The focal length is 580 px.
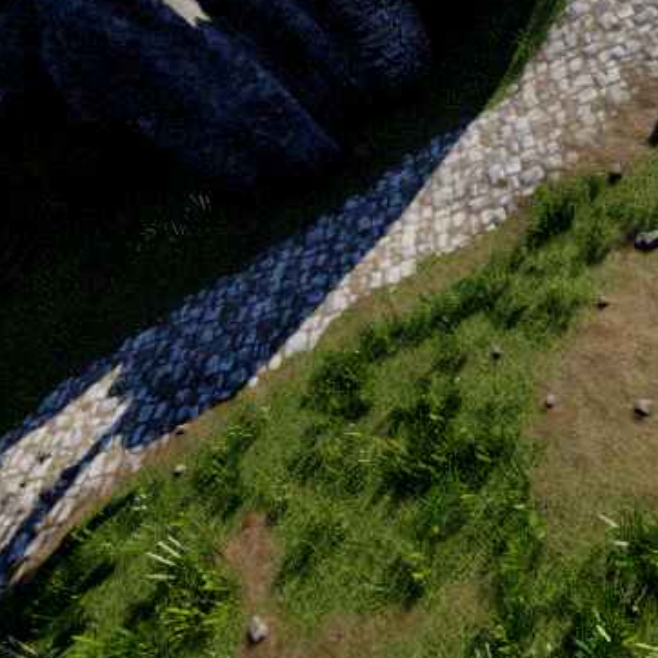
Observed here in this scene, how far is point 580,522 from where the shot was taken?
21.3ft

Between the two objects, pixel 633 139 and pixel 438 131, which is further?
pixel 438 131

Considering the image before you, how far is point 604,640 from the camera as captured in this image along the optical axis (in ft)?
18.8

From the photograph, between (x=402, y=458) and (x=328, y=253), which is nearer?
(x=402, y=458)

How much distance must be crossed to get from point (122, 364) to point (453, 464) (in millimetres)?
7263

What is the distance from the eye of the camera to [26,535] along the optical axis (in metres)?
10.3

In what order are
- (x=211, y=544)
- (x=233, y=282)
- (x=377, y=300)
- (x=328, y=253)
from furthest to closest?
(x=233, y=282) → (x=328, y=253) → (x=377, y=300) → (x=211, y=544)

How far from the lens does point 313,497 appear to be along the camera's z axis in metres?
8.26

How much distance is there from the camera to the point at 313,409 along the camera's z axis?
361 inches

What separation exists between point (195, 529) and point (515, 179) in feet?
24.7

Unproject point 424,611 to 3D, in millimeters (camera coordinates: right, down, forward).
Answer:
(1065, 2957, 6771)

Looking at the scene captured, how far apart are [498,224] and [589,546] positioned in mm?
5258

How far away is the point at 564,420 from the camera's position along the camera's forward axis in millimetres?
7226

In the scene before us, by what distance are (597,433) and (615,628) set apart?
197 centimetres

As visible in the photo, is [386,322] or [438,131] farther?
[438,131]

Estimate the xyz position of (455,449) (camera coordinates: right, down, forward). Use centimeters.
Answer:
(165, 148, 769)

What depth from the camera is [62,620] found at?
896cm

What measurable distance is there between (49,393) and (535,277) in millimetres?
9764

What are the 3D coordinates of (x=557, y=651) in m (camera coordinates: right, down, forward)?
(2.21, 3.01, 5.99)

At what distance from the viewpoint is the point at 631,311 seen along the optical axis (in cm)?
764

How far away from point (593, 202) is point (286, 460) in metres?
6.20

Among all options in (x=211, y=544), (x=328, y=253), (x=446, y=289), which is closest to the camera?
(x=211, y=544)

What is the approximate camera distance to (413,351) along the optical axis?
29.3ft
